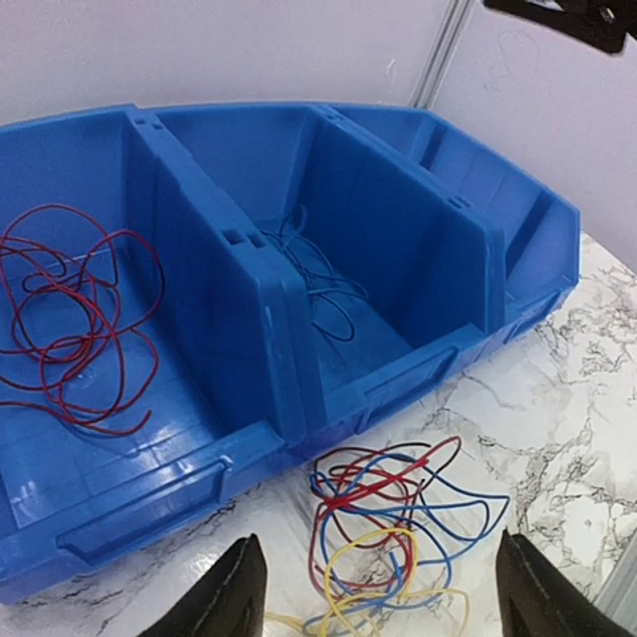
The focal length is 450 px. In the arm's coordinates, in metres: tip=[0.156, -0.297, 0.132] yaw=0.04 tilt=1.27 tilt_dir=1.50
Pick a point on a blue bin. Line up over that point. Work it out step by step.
Blue bin: pixel (458, 248)
Spot straight below the gripper: (295, 629)
Error right in the picture ~ 0.064 m
Error up in the picture ~ 0.203 m
Picture right, in the arm's axes = (cos(yaw), sin(yaw)) = (cos(0.04), sin(0.04)) = (0.999, 0.040)
Picture up, in the arm's axes = (-sin(yaw), cos(yaw)) = (-0.040, 0.999)
Move = error right * picture right + error up * picture up = 0.064 * (0.999, 0.040) + 0.203 * (-0.040, 0.999) = (0.056, 0.205) m
Target = tip + move = (0.156, -0.297) + (0.056, 0.205) = (0.212, -0.092) m
Distance to move = sqrt(0.056**2 + 0.205**2) = 0.213 m
Lined up to begin with (within 0.02 m)? 0.213 >= 0.02, so no
